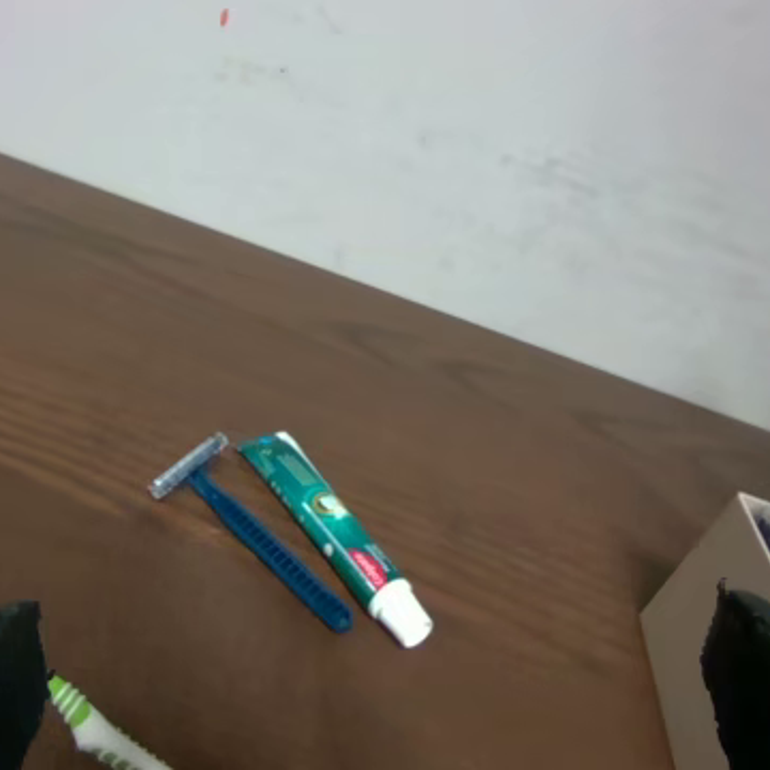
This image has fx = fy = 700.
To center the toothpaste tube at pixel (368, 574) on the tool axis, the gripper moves 3 millimeters to the right and 140 millimeters down.
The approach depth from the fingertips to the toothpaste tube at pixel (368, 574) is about 172 millimeters.
